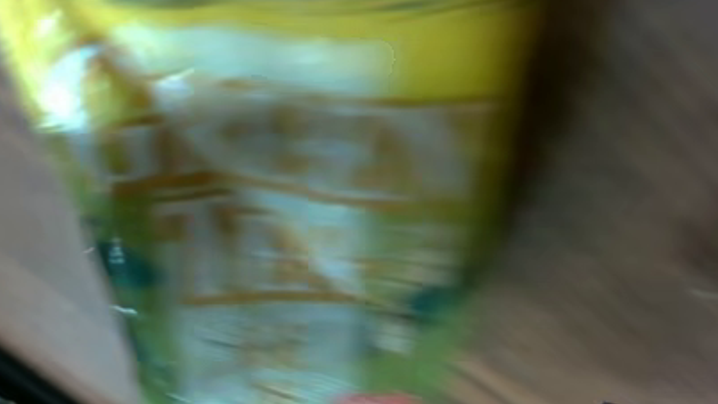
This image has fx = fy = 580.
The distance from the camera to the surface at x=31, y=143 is 14.9 cm.
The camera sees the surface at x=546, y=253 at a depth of 11.7 cm.
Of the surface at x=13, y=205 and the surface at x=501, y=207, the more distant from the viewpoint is the surface at x=13, y=205.
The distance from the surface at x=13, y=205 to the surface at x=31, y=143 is 3.4 cm.
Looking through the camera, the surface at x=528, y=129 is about 10.2 cm away.
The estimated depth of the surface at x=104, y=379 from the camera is 22.5 cm.
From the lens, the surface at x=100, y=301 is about 18.9 cm away.
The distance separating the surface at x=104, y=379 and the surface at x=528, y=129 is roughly 20.0 cm.
